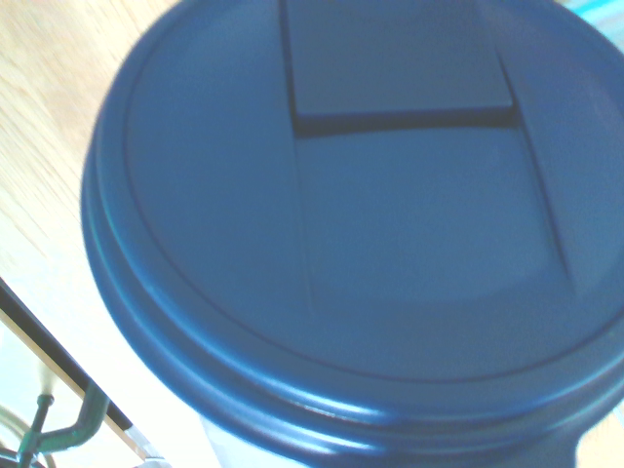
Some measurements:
Input: Estimate depth: the surface at 117,40. Tell me briefly.
Output: Its depth is about 13.1 inches.
Input: Judging from the image, how far is the surface at 62,39 from the surface at 38,78? Tell me briefly.
Output: Close to 1.2 inches.
Input: Tell me how far into the scene the surface at 62,39 sits, measured from the camera. Tell me briefly.
Output: Depth: 13.1 inches.
Input: Tell me the distance between the camera and the surface at 3,130. Tell me briefly.
Output: I'd estimate 14.2 inches.
Input: How far does the surface at 47,39 lie from the point of view of this shot? Tell me briefly.
Output: It's roughly 13.0 inches from the lens.
Input: Find the depth of the surface at 38,78. Tell me briefly.
Output: Maybe 13.5 inches.
Input: dist the surface at 47,39 to the surface at 79,100? Tell me briefly.
Output: It's about 1.5 inches.
Input: How far from the camera would you say the surface at 21,241 is? Tell me briefly.
Output: Close to 16.0 inches.
